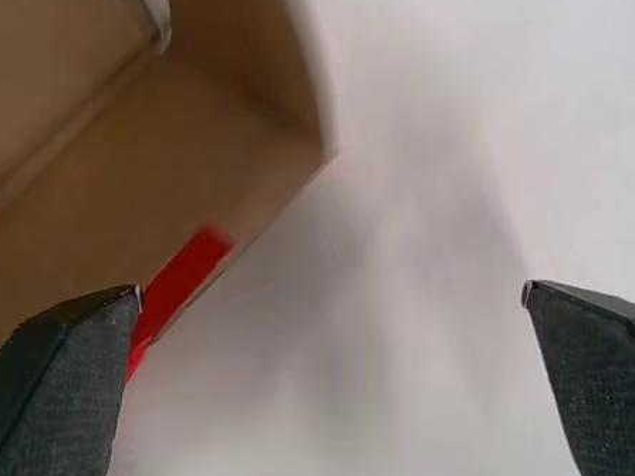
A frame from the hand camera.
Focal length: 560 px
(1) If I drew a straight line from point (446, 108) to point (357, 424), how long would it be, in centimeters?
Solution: 8.1
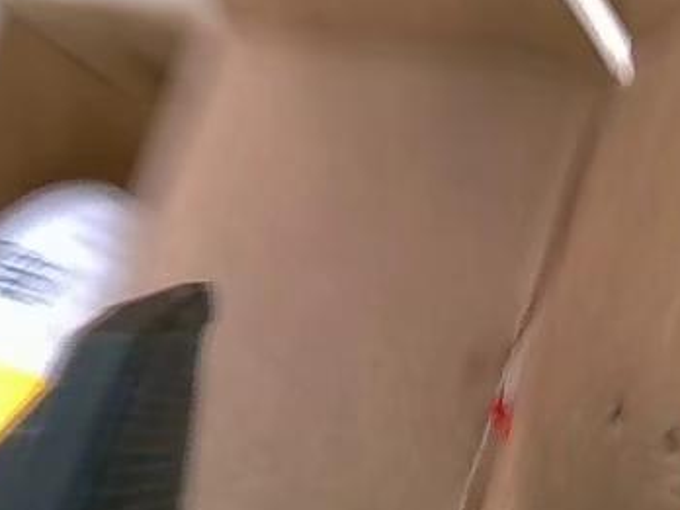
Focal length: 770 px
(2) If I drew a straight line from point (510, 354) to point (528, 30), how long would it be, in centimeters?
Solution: 5.7
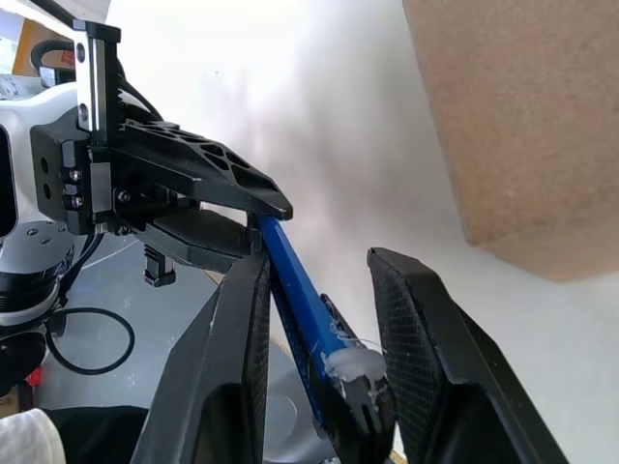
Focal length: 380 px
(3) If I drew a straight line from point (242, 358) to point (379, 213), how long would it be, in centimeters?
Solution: 12.4
